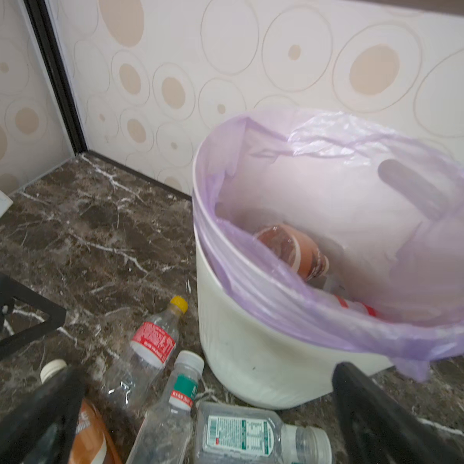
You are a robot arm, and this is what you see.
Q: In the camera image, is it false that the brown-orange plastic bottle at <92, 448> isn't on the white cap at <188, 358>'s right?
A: no
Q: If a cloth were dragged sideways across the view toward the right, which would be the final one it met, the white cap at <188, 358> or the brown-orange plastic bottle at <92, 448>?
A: the white cap
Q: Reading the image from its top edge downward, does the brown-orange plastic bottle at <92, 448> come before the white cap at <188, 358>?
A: no
